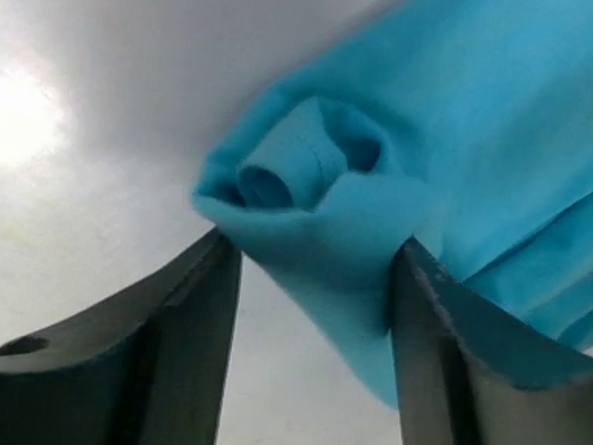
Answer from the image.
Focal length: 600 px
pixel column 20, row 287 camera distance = 0.173 m.
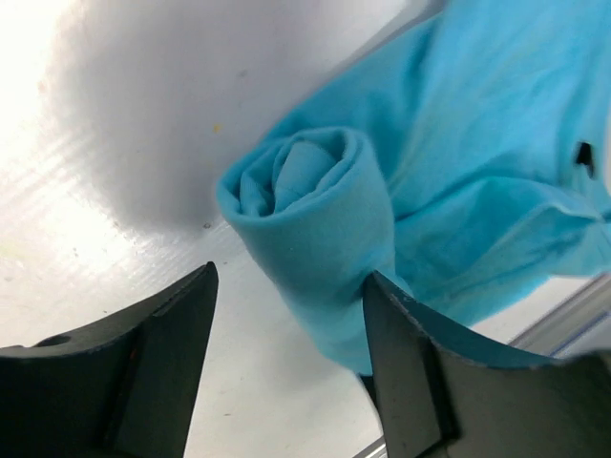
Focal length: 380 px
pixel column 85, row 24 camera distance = 0.113 m.
